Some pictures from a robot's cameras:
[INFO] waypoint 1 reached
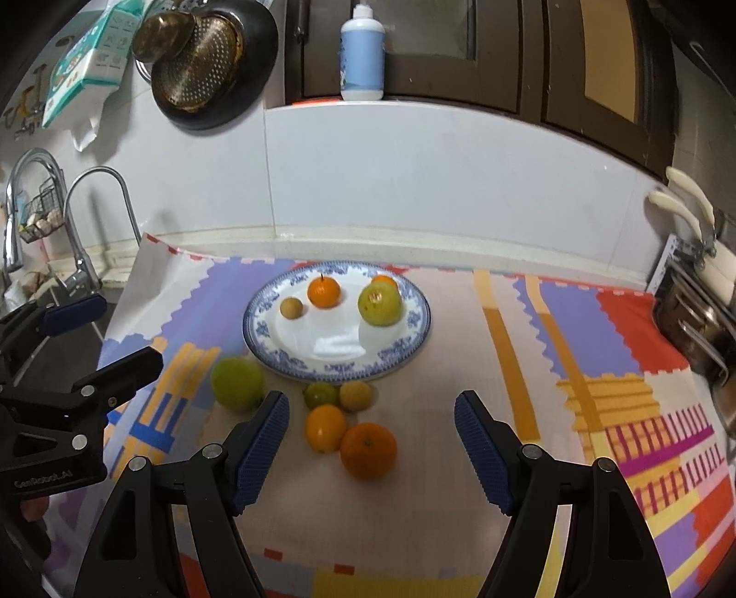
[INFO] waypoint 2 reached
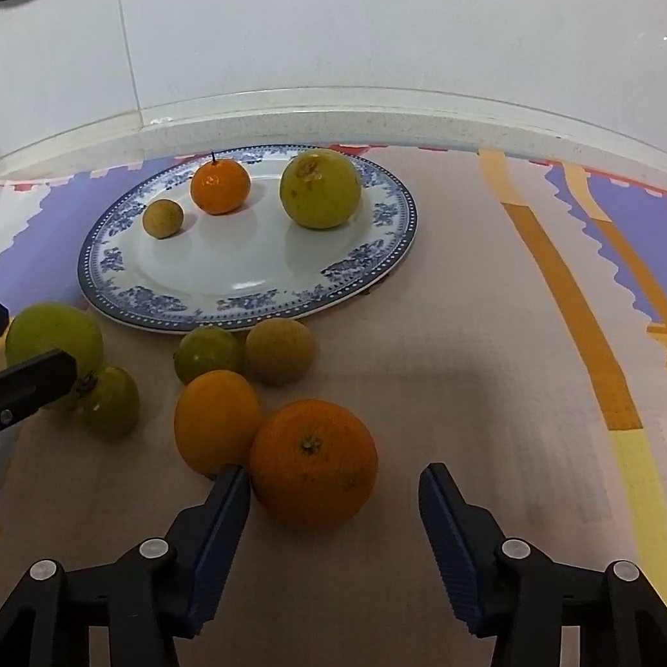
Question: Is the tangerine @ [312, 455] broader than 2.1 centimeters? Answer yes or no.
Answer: yes

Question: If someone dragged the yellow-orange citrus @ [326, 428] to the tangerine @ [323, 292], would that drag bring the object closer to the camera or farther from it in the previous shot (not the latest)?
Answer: farther

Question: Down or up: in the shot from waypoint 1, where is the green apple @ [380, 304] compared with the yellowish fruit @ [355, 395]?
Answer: up

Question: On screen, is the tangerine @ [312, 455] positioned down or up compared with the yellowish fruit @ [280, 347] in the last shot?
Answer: down

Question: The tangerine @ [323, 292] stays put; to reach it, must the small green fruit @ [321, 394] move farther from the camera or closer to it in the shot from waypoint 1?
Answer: farther

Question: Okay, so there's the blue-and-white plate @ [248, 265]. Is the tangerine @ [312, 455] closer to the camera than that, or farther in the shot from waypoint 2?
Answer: closer

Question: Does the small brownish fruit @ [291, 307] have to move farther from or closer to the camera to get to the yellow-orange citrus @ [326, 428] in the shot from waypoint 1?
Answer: closer

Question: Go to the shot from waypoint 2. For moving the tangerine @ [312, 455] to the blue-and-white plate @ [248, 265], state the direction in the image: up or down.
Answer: up

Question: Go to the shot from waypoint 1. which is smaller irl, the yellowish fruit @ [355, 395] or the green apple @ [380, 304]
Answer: the yellowish fruit

